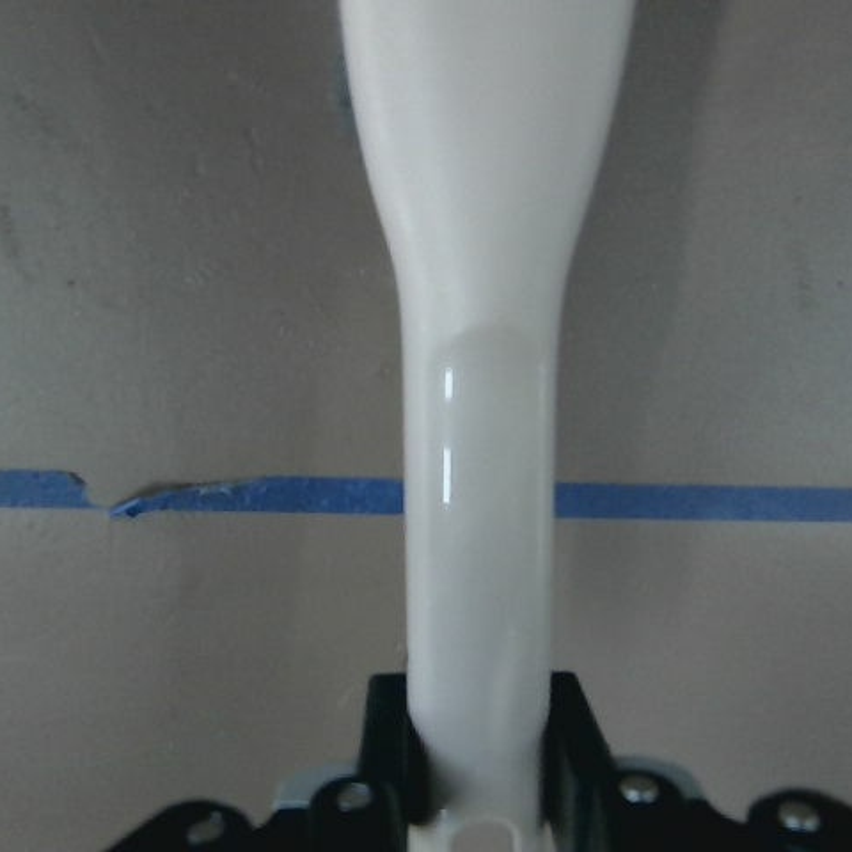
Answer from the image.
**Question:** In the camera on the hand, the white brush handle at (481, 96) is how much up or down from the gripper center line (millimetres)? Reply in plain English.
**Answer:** Estimate: 106 mm up.

